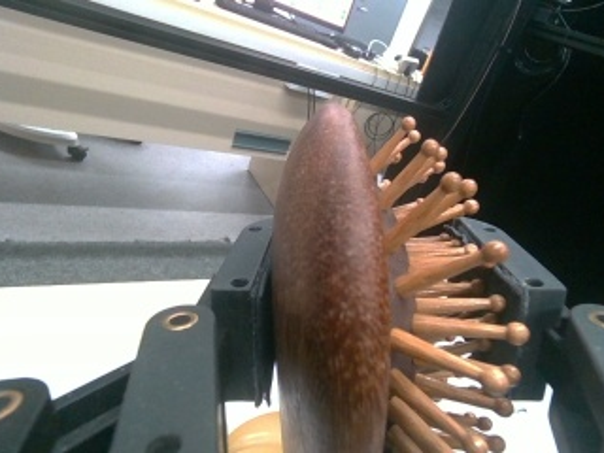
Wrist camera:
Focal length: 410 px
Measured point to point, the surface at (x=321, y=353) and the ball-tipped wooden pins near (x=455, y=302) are 42 millimeters apart.
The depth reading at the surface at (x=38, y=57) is 1061 millimeters.
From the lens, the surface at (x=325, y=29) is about 1571 millimeters away.
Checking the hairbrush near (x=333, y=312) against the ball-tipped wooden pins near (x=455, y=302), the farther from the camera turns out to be the ball-tipped wooden pins.
